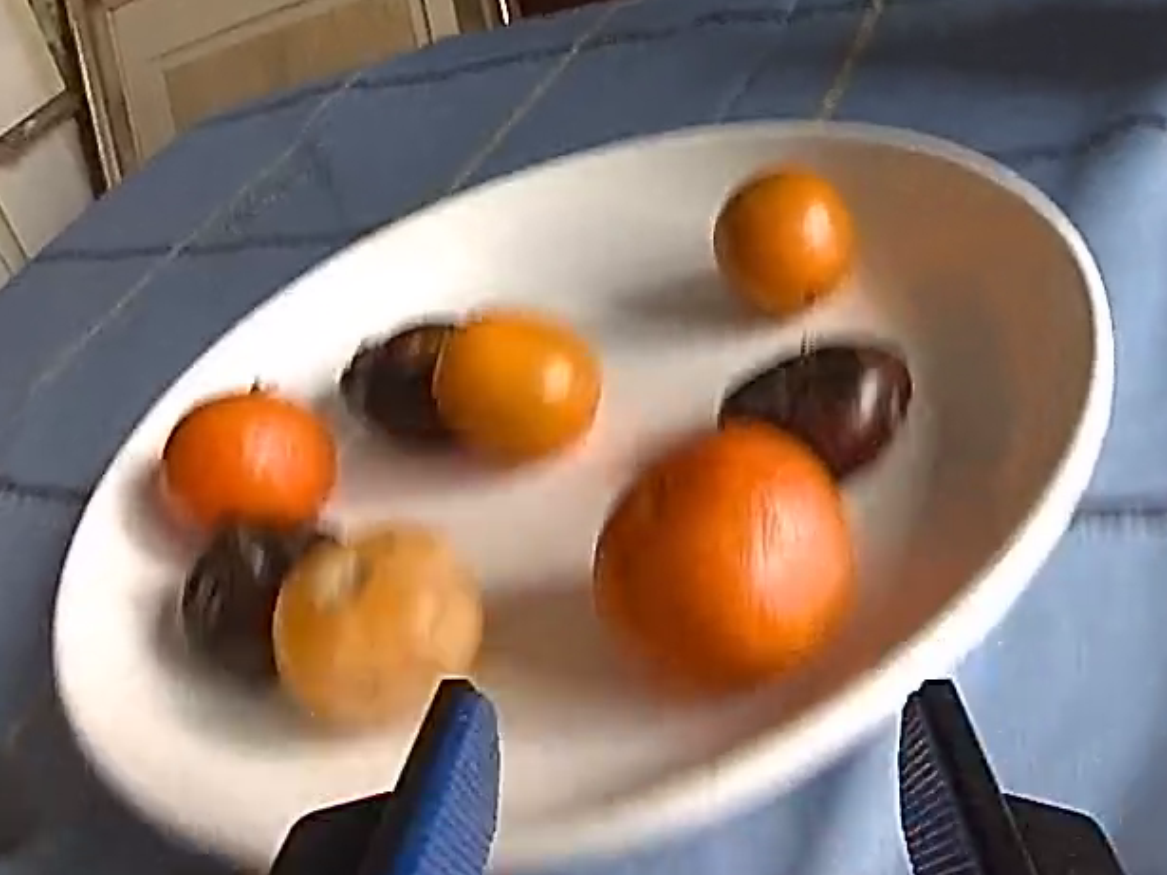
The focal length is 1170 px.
The orange near (x=720, y=566) has a width of four centimetres.
The orange near (x=720, y=566) sits nineteen centimetres from the camera.
Comparing the white plate near (x=974, y=276) and the dark fruit near (x=837, y=395), the smaller distance from the camera belongs to the dark fruit.
